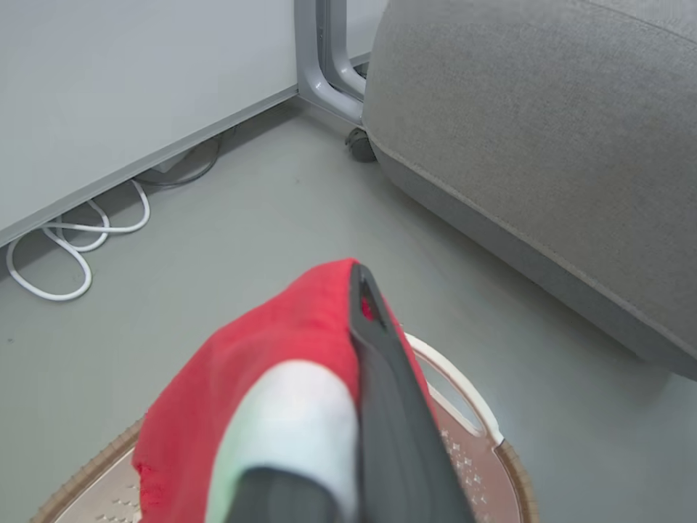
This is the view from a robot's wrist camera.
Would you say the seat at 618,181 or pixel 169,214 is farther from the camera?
Pixel 169,214
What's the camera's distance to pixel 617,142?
27.4 cm
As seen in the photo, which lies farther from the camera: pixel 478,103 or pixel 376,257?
Pixel 376,257
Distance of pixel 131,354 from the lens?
42.1 cm
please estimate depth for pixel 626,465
36.9 cm
